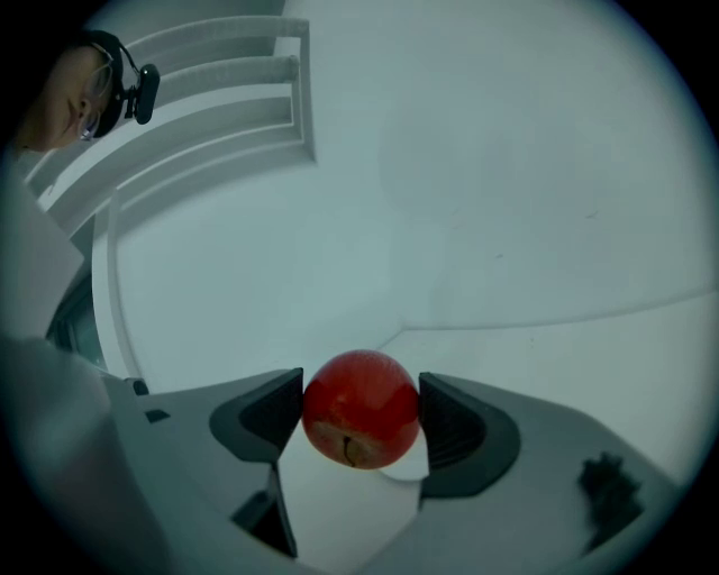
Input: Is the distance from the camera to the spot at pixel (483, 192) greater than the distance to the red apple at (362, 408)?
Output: Yes
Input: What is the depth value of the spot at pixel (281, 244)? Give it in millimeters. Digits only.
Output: 537
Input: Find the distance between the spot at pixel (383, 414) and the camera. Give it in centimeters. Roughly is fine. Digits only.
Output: 6
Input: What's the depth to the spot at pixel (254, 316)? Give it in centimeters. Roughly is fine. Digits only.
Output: 46
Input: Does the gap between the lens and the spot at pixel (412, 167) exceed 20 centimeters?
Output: Yes
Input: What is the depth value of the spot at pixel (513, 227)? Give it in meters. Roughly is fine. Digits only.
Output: 0.22
